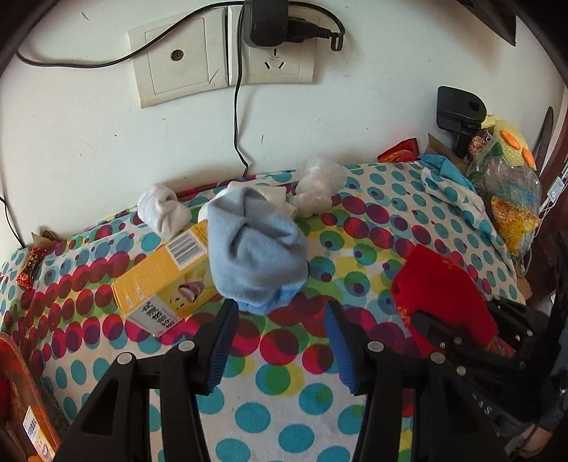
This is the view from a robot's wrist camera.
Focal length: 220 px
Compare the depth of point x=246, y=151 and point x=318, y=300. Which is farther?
point x=246, y=151
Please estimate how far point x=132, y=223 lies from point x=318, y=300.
216 mm
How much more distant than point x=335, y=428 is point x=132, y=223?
99 mm
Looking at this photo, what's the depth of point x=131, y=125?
150 mm
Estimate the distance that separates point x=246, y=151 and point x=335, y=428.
274 mm
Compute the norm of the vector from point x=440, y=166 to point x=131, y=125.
434 mm
